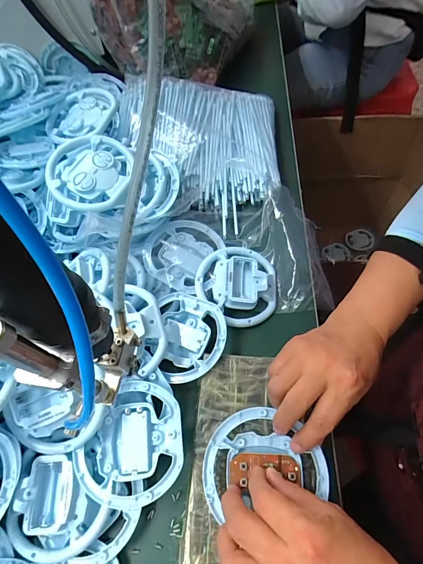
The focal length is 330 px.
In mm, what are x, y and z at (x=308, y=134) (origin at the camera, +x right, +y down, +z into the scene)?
(293, -447, 1008)

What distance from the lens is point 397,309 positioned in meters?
0.320

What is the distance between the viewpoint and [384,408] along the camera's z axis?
39.5 cm

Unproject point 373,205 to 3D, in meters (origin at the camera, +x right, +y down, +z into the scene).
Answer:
(0.643, -0.304, 1.315)

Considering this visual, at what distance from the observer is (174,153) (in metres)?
0.454

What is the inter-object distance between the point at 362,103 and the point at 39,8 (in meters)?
0.826

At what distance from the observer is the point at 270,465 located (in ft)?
0.955

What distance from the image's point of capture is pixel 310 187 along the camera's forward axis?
1206 mm

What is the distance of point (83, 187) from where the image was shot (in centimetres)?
38.4

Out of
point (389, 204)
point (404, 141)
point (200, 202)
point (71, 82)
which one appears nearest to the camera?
point (200, 202)

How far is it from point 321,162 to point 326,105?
18.8 cm

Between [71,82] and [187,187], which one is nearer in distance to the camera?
[187,187]

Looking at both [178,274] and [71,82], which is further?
[71,82]

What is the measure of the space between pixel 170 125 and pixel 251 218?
0.582ft

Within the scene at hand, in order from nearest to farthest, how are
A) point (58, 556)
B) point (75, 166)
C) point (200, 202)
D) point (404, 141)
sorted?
point (58, 556), point (75, 166), point (200, 202), point (404, 141)

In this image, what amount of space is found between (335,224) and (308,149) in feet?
1.428

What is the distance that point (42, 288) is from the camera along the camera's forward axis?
0.472ft

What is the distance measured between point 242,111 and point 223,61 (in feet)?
0.444

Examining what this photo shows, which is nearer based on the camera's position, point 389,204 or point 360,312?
point 360,312

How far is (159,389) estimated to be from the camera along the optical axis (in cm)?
33.2

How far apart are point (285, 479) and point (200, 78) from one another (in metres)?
0.589

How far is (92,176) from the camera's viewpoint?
1.278 feet

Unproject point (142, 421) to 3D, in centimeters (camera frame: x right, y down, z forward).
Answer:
(-6.8, 13.7, 32.5)
